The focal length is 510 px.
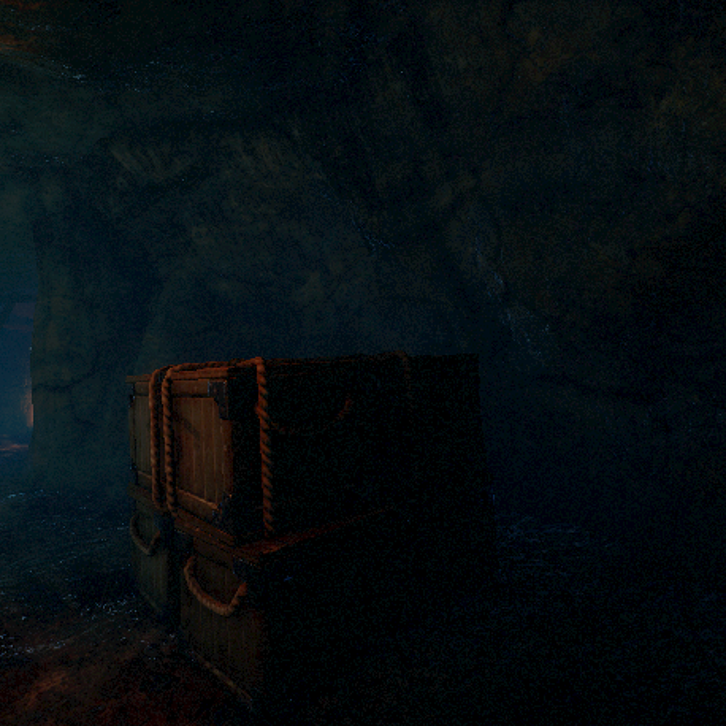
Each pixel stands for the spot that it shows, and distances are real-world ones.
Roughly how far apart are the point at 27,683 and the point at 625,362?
4991mm

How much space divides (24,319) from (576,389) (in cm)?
1822

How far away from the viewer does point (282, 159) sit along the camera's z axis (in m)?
6.81

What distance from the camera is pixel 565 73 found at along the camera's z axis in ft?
14.6

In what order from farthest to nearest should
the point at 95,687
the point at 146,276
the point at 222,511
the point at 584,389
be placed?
the point at 146,276, the point at 584,389, the point at 95,687, the point at 222,511

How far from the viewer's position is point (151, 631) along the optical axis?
3.46 metres

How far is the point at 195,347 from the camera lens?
8364mm

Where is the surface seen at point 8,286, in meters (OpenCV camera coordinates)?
(-9.36, -2.08, 13.24)

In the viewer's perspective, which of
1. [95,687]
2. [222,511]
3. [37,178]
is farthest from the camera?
[37,178]

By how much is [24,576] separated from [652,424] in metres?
5.65

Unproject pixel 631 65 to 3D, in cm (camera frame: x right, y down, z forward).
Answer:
(220, -244, 397)

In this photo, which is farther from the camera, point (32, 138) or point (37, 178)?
point (37, 178)

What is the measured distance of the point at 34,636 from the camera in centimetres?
347

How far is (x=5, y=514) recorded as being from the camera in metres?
6.84

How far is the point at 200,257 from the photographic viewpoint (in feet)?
27.7

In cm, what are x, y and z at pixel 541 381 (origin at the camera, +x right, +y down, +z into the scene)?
(213, 19, 610)

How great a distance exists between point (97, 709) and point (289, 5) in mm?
5558

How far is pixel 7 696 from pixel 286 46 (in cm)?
580

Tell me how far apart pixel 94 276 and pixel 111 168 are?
197 centimetres

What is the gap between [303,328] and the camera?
8.75m

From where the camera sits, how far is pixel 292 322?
29.4ft

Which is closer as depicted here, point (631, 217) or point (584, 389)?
point (631, 217)

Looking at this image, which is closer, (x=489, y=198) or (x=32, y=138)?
(x=489, y=198)
